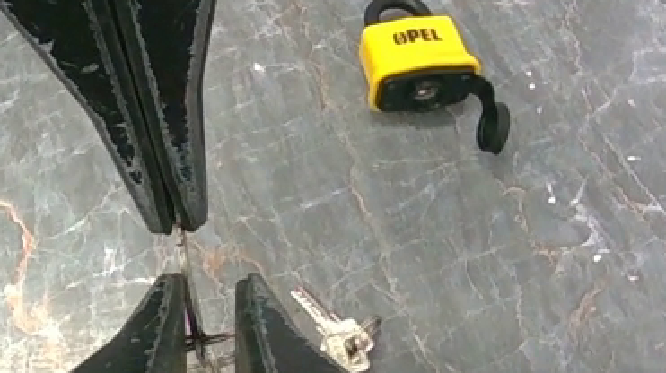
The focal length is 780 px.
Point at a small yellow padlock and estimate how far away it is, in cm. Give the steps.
Position in the image: (420, 65)
Endpoints: (362, 41), (494, 91)
Size in the image = sqrt((494 - 362)^2 + (91 - 41)^2) = 141 px
Physical size: about 6.4 cm
Distance from the camera = focal length * physical size / size in the image = 780 * 6.4 / 141 = 35.4 cm
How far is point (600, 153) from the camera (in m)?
0.351
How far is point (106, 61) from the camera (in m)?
0.123
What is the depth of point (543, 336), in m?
0.317
